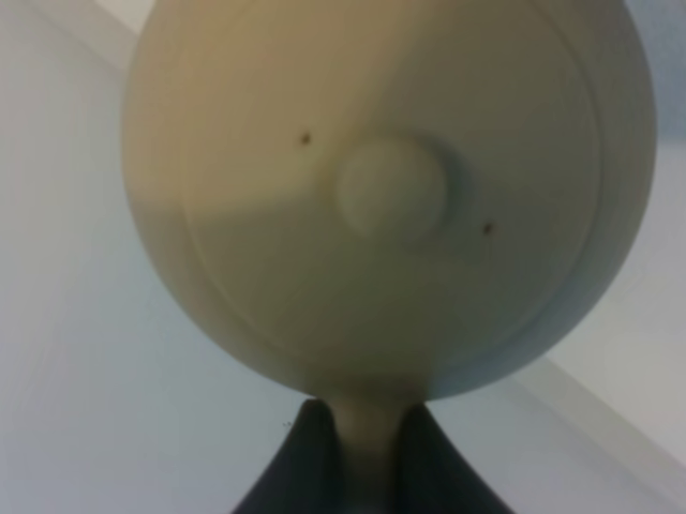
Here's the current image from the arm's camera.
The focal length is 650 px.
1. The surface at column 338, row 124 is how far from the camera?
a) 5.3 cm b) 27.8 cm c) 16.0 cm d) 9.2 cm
d
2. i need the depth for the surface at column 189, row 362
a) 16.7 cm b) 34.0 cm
b
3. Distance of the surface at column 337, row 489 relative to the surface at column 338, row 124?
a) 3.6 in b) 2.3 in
b
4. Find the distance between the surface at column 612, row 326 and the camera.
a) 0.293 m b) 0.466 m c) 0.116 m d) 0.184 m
a
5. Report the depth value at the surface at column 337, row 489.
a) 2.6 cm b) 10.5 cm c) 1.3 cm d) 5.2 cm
b
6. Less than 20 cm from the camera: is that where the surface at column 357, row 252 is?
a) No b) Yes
b
